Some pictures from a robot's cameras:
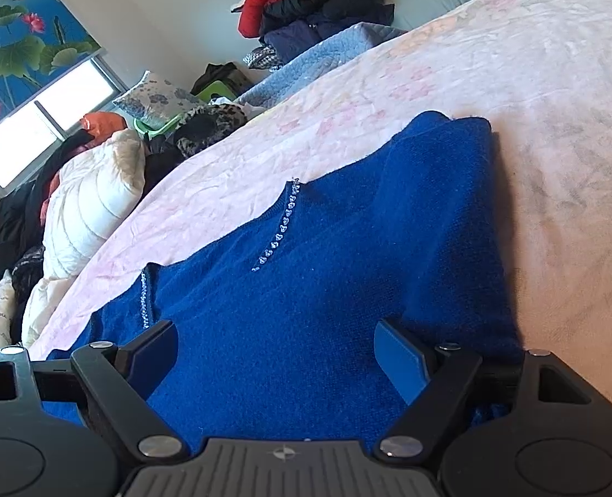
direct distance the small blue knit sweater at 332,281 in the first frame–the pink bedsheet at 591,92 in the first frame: 17.0 cm
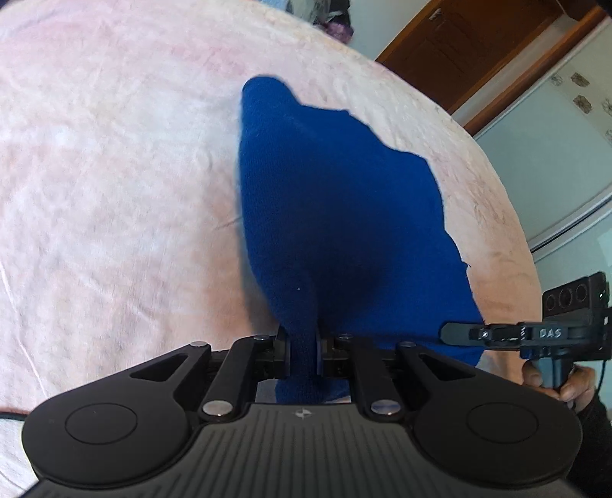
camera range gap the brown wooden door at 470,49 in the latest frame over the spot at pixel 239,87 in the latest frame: 140.8 cm
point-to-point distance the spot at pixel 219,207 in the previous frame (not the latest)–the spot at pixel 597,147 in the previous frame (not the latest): 34.2 cm
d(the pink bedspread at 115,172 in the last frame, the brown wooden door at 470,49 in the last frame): 277.7 cm
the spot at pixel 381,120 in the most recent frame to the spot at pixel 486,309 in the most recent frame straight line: 32.9 cm
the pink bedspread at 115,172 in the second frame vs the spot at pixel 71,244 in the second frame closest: the spot at pixel 71,244 in the second frame
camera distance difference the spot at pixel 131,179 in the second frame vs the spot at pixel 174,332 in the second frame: 2.2 cm
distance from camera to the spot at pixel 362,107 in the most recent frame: 40.5 cm
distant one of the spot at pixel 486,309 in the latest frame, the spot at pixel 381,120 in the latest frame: the spot at pixel 381,120 in the latest frame
